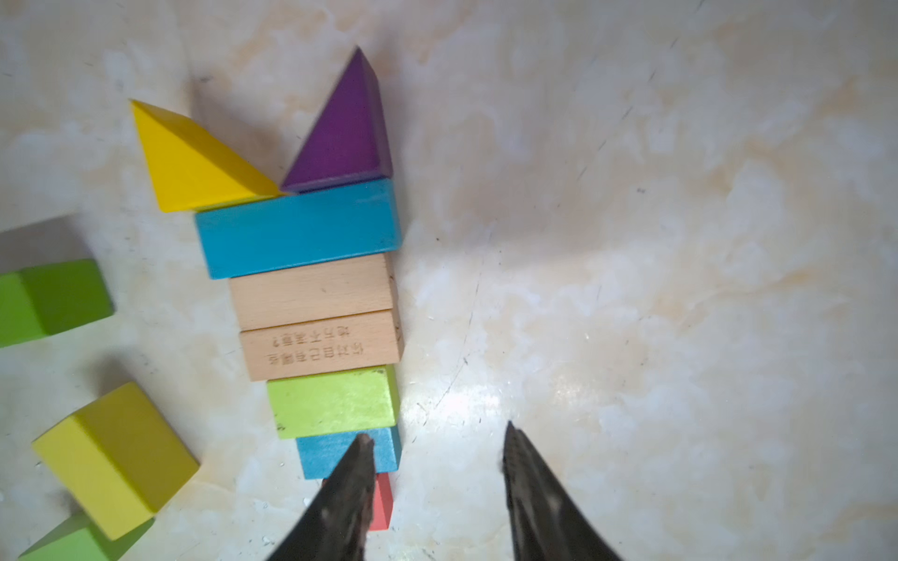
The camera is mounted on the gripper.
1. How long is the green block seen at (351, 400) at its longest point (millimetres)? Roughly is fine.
63
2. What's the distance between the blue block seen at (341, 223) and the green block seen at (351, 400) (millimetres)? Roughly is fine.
79
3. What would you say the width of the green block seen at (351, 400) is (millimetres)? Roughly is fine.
29
